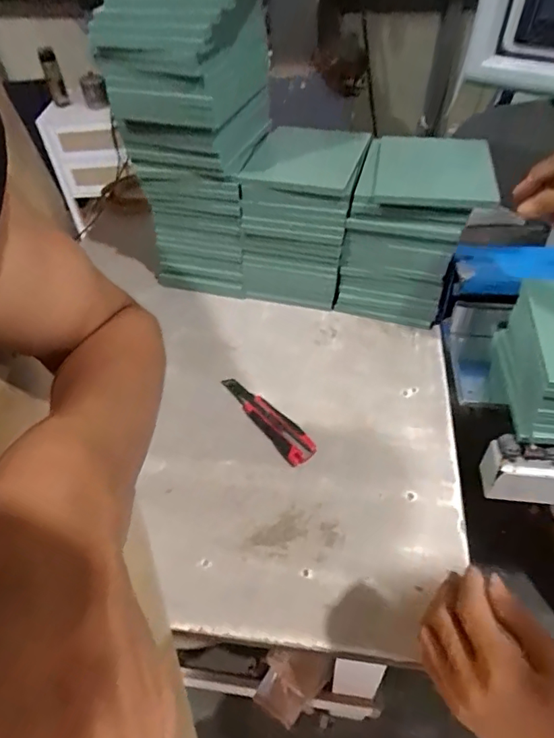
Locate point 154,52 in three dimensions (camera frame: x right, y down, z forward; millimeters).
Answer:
(-143, -369, 577)

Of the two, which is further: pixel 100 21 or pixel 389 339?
pixel 389 339

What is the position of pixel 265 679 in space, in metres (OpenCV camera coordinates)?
(-0.021, 0.573, 0.912)

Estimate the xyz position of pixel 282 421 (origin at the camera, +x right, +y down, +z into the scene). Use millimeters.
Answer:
(7, 70, 660)

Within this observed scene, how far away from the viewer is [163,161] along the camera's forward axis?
0.697 metres

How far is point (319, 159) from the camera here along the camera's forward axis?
705mm

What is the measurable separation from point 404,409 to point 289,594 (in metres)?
0.295

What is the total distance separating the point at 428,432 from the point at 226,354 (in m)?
0.314

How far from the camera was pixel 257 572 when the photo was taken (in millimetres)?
536

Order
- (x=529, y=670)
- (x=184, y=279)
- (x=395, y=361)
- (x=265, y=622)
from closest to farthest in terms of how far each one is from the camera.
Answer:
(x=529, y=670)
(x=265, y=622)
(x=395, y=361)
(x=184, y=279)

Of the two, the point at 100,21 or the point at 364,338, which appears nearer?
the point at 100,21

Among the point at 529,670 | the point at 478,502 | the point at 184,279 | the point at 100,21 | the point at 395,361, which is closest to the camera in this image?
the point at 529,670

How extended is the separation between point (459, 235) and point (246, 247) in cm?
31.7

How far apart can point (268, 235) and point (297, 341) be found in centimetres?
16.9

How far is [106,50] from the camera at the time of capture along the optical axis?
616 mm

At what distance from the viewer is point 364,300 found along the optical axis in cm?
79.6

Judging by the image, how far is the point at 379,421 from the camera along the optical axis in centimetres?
67.2

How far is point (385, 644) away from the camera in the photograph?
0.485 metres

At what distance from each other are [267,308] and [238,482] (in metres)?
0.332

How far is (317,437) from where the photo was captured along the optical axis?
65.7 cm

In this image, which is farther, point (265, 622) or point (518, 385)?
point (518, 385)

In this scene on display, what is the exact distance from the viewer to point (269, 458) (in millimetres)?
636
